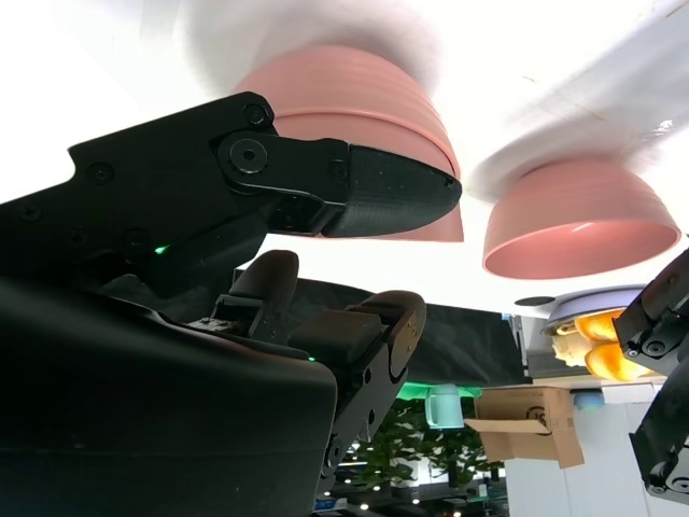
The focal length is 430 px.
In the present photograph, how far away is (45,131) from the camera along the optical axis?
0.803ft

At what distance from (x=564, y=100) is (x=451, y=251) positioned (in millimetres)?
239

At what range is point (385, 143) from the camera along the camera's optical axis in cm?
15.6

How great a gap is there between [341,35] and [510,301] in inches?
22.08

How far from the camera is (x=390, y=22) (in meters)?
0.18

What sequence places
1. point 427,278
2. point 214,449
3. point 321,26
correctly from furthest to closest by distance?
point 427,278
point 321,26
point 214,449

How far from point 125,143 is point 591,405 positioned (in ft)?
7.79

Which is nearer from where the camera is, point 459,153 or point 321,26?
point 321,26

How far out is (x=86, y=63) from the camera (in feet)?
0.65

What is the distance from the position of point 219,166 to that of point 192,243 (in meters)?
0.02

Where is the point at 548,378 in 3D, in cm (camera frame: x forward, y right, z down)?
(178.7, 85.1, 49.7)

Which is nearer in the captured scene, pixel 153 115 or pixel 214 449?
pixel 214 449

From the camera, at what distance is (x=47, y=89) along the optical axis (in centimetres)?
21.3

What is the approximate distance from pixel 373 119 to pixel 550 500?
2531 millimetres

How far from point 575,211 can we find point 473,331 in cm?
76.8

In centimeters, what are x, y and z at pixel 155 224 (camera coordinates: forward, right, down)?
(7.5, -3.4, -0.6)

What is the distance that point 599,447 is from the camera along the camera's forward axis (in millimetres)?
1941

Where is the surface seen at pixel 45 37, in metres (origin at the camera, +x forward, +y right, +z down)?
(0.183, -0.132, -0.098)

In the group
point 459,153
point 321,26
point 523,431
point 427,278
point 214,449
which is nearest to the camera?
point 214,449

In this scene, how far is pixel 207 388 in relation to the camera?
0.210ft

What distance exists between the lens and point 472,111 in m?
0.24

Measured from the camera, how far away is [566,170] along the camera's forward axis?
0.27 metres

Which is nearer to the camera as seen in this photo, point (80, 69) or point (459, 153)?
point (80, 69)
